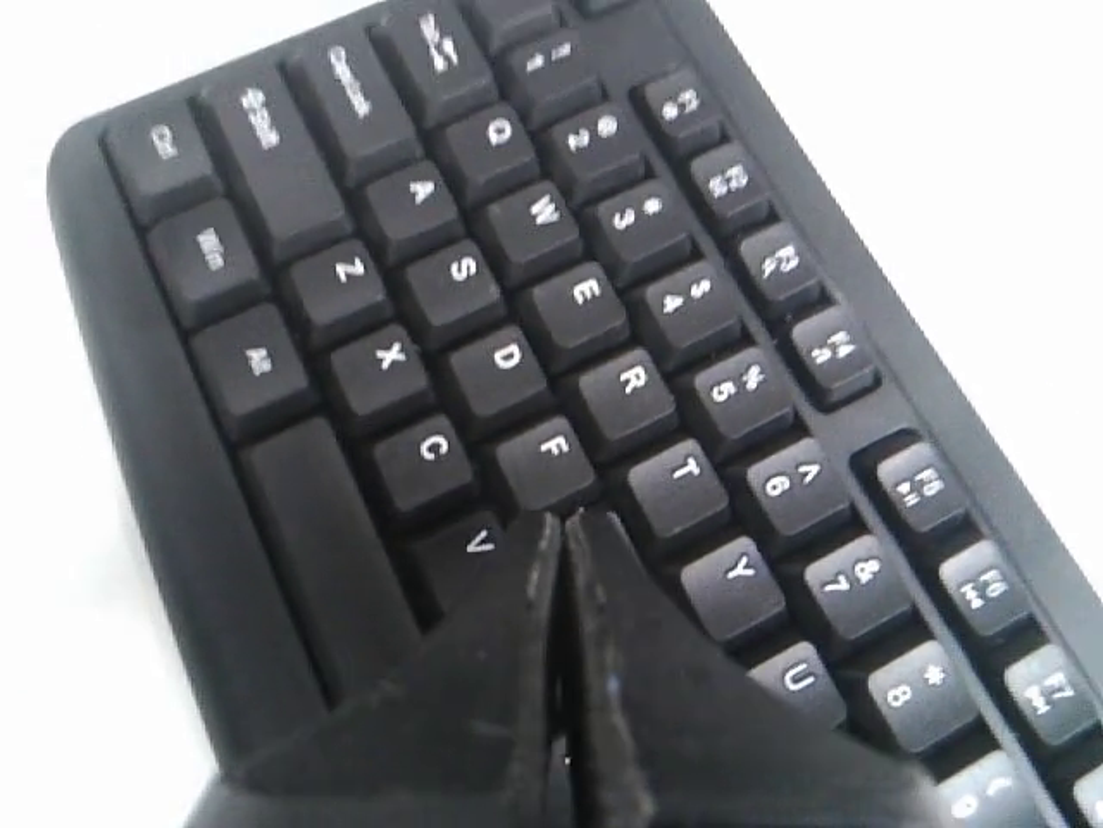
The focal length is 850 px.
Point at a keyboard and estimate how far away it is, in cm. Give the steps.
Pixel: (431, 271)
Edges: (107, 413), (972, 413)
Size in the image = 972 - 107 = 865 px
Physical size: about 15.8 cm
Distance = focal length * physical size / size in the image = 850 * 15.8 / 865 = 15.5 cm
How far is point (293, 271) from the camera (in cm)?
15.8
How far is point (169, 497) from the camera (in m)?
0.151
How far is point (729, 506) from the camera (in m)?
0.151
